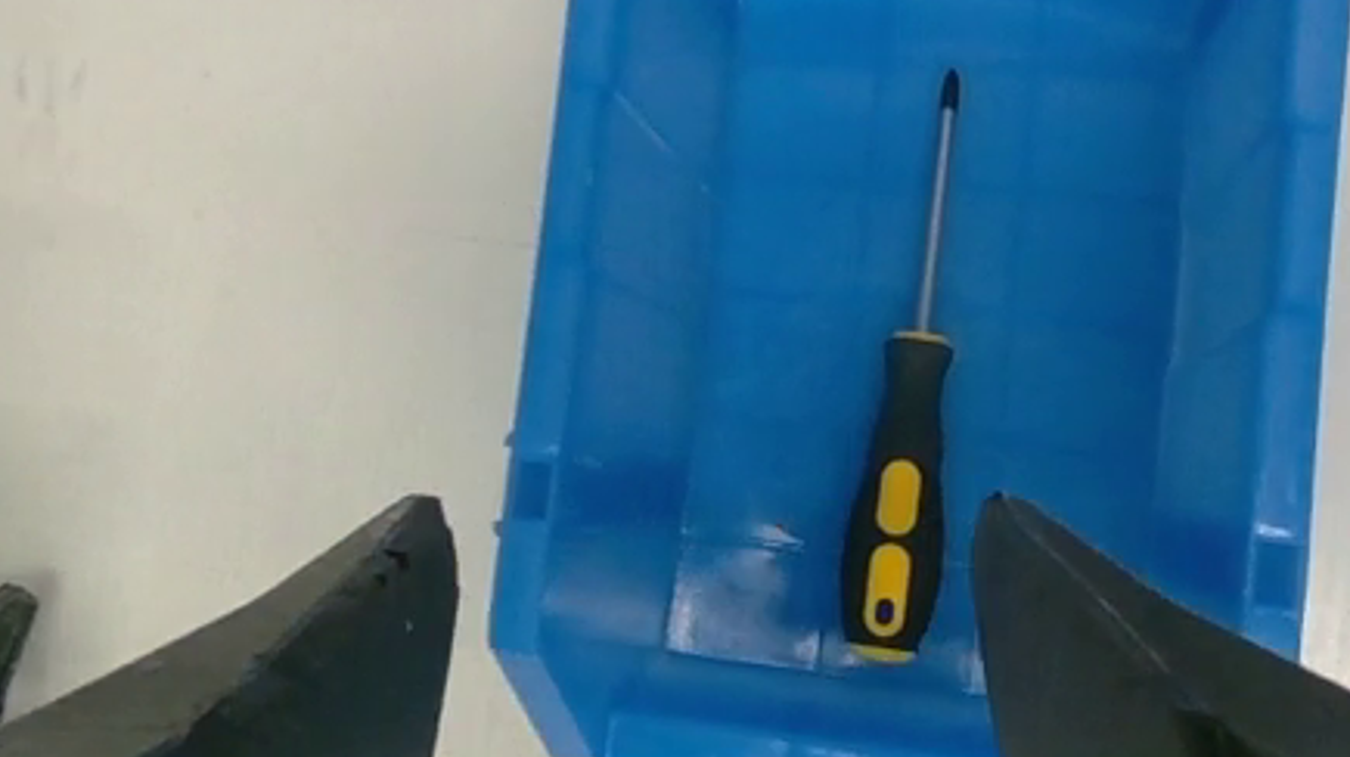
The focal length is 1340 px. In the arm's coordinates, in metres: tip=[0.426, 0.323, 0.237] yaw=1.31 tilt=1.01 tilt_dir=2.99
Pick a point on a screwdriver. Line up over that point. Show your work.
Screwdriver: pixel (895, 528)
Where the gripper would land: (857, 523)
Gap right in the image ≈ 0.010 m
Gap up in the image ≈ -0.002 m
Image right, in the arm's axes = (cos(yaw), sin(yaw)) = (cos(1.31), sin(1.31)) = (0.258, 0.966)
Image up, in the arm's axes = (-sin(yaw), cos(yaw)) = (-0.966, 0.258)
Move = gap right × image right + gap up × image up = 0.010 × (0.258, 0.966) + (-0.002) × (-0.966, 0.258) = (0.005, 0.009) m
Target = tip + move = (0.426, 0.323) + (0.005, 0.009) = (0.431, 0.332) m
Length of the move = √(0.005² + 0.009²) = 0.010 m
Lined up before moving (within 0.02 m)? 0.010 < 0.02, so yes
